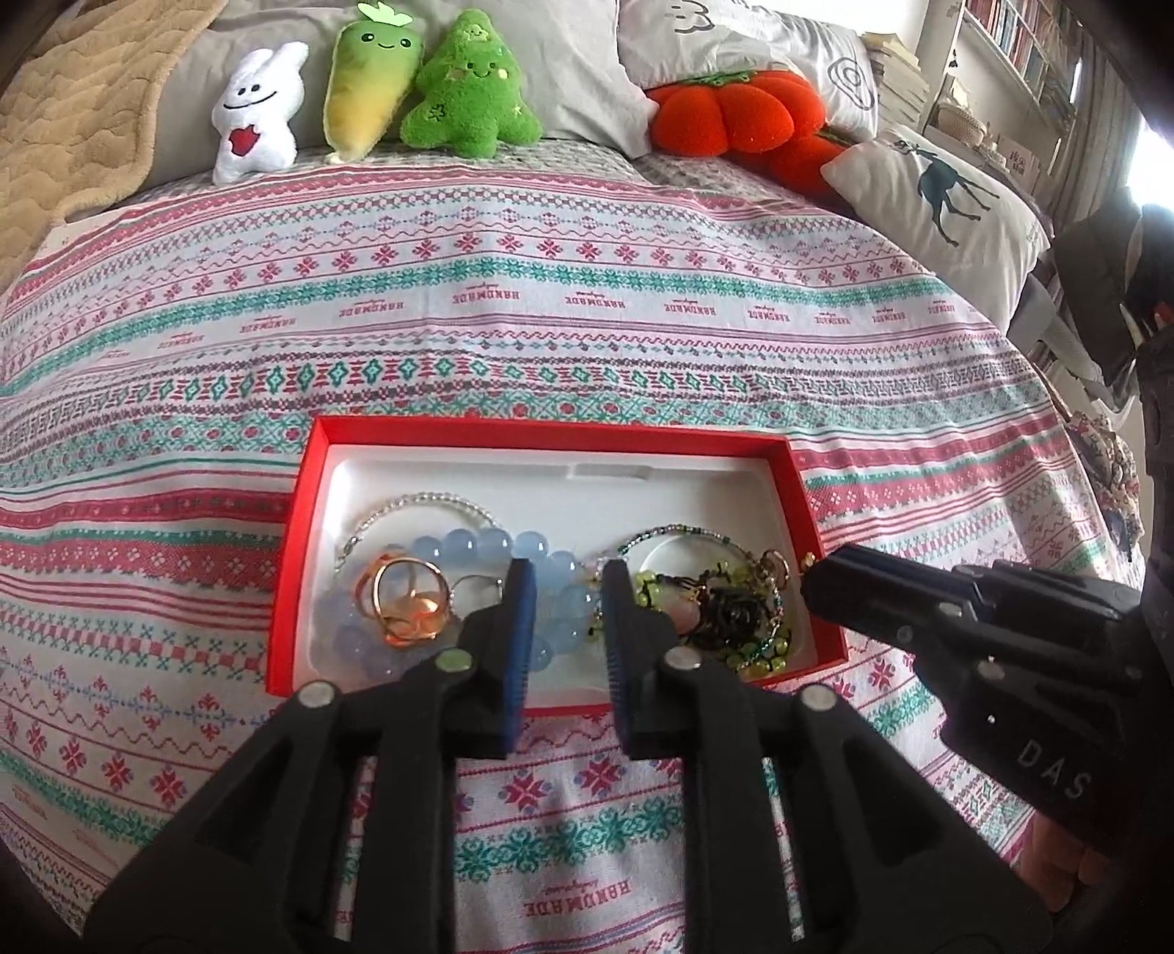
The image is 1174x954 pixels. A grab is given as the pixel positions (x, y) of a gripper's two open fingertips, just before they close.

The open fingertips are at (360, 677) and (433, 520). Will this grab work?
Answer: Yes

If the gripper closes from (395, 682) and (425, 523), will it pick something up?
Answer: Yes

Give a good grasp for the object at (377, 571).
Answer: [[378, 535], [430, 646]]

